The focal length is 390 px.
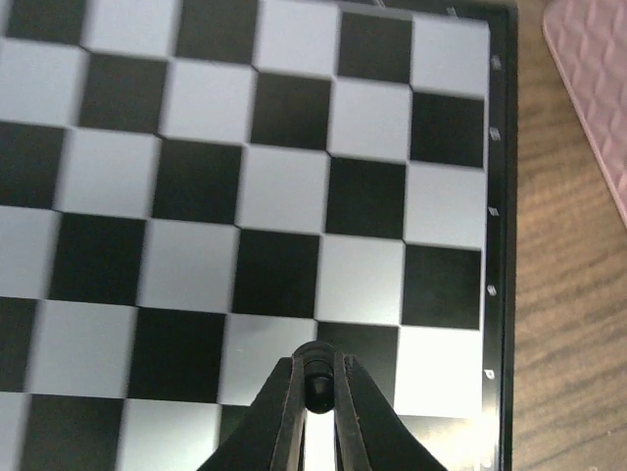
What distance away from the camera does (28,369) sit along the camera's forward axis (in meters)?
0.13

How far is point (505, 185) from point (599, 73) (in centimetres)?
6.7

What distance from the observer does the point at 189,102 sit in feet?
0.48

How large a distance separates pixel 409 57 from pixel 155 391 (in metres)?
0.16

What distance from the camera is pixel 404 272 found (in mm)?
146

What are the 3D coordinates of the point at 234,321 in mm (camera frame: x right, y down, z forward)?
(-30, 30, 138)

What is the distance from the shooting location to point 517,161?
0.515 ft

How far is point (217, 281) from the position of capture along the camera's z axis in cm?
13.9

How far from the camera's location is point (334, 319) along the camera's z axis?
0.14 metres

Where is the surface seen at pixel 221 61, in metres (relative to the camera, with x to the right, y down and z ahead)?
(-0.037, -0.069, 0.150)

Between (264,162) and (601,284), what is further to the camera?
(601,284)

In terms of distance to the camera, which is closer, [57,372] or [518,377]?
[57,372]

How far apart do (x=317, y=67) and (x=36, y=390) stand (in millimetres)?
156

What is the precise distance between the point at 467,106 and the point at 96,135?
0.15 metres

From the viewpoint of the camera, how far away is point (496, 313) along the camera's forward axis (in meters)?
0.15

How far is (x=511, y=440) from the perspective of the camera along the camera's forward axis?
0.473ft
